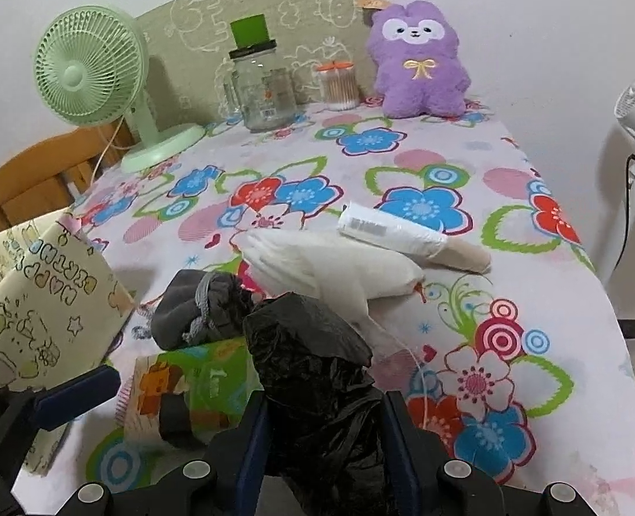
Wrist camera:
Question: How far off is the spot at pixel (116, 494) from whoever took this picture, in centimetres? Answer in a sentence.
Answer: From the lens, the spot at pixel (116, 494) is about 6.2 cm away.

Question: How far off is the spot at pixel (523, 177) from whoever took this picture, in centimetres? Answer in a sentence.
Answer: From the lens, the spot at pixel (523, 177) is about 30.1 cm away.

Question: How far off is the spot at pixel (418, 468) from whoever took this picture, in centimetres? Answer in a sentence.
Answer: From the lens, the spot at pixel (418, 468) is about 7.2 cm away.

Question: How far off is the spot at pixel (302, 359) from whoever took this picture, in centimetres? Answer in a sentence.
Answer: From the lens, the spot at pixel (302, 359) is about 10.6 cm away.

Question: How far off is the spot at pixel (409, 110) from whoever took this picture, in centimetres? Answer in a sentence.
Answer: From the lens, the spot at pixel (409, 110) is about 45.8 cm away.

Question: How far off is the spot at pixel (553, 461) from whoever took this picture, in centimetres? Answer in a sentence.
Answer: From the lens, the spot at pixel (553, 461) is about 11.3 cm away.

